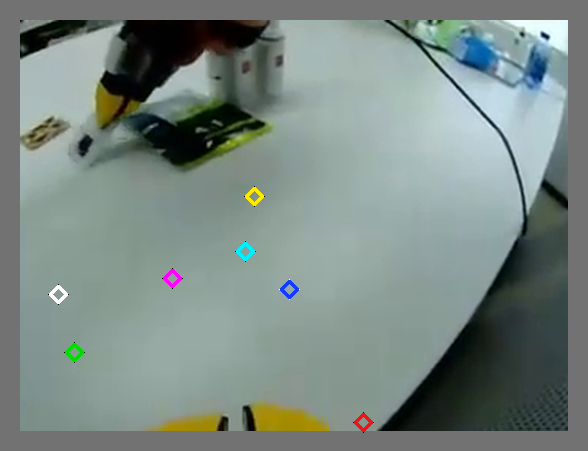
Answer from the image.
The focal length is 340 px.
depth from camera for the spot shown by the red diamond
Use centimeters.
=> 15.5 centimeters
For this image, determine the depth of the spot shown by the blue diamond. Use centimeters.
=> 21.1 centimeters
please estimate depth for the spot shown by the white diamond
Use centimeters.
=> 18.2 centimeters
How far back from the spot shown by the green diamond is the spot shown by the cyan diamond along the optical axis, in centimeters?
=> 7.1 centimeters
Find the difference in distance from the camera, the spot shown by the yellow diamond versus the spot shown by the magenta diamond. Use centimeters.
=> 6.5 centimeters
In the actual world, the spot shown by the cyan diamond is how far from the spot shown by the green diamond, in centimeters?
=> 13.1 centimeters
